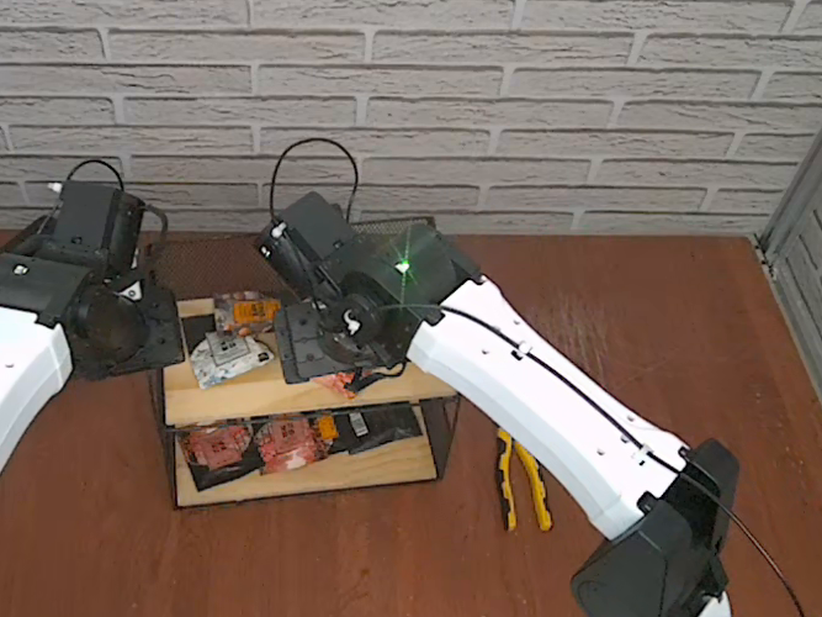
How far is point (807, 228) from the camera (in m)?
1.204
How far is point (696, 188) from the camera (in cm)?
120.6
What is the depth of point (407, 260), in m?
0.600
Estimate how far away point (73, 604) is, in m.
0.906
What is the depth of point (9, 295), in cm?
57.8
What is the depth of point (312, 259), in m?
0.646
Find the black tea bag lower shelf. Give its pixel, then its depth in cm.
(361, 427), 100.9 cm
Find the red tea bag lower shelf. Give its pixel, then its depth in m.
(213, 447), 0.993 m
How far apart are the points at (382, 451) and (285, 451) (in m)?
0.111
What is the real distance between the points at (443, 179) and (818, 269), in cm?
51.3
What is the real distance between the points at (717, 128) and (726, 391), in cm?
33.5
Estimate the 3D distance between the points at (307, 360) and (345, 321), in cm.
17.3
